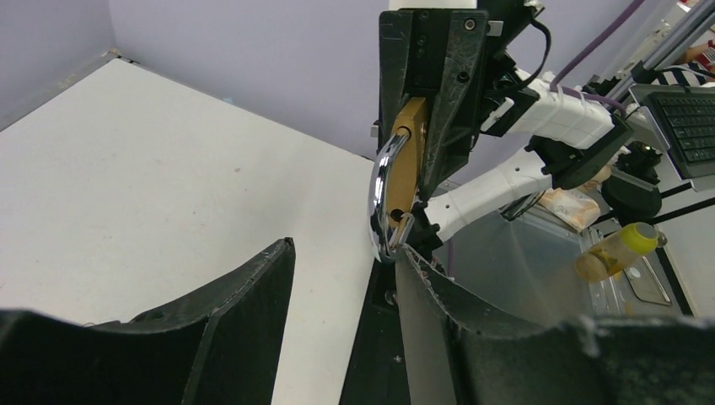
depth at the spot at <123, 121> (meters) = 0.726
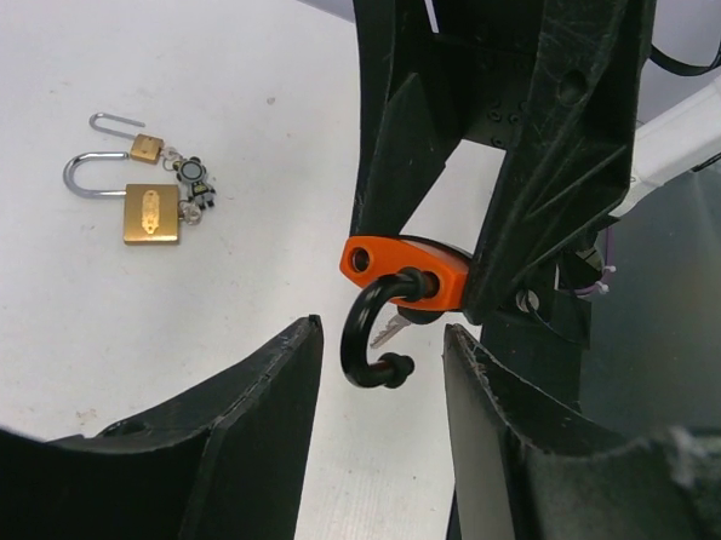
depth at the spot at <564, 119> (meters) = 0.145
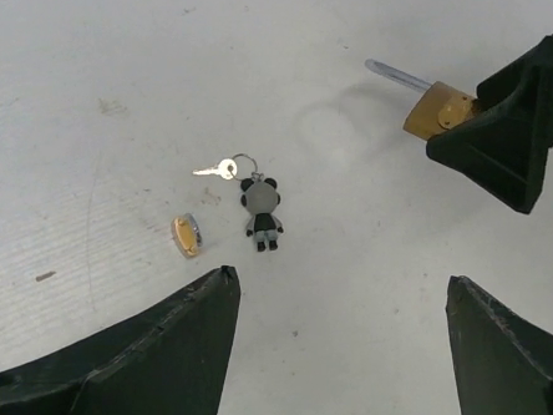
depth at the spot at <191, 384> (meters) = 0.114
